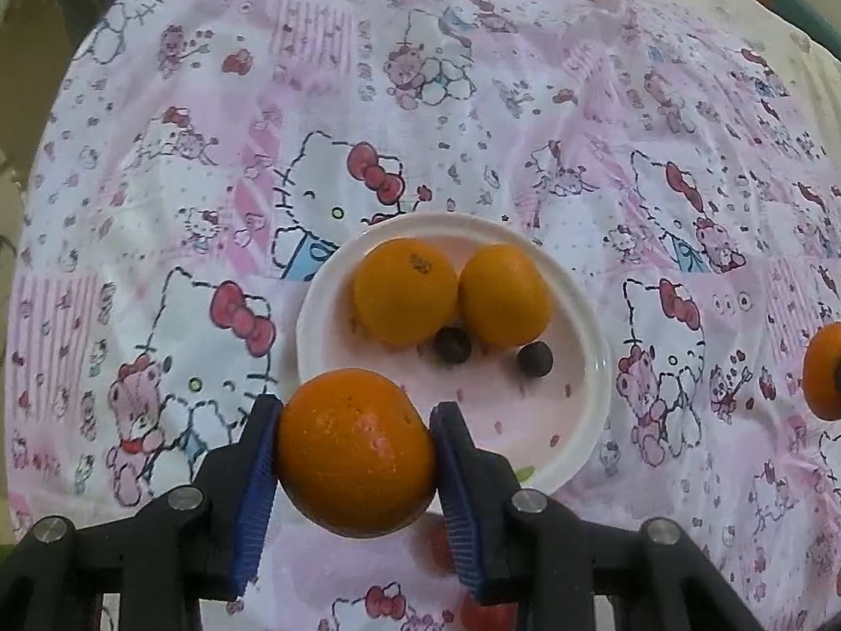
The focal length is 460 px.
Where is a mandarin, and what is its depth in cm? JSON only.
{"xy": [354, 445], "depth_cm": 9.4}
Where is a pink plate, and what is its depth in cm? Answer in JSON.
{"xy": [546, 425], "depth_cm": 26.4}
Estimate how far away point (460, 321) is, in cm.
28.8
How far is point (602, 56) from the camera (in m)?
0.445
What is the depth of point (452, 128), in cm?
35.6
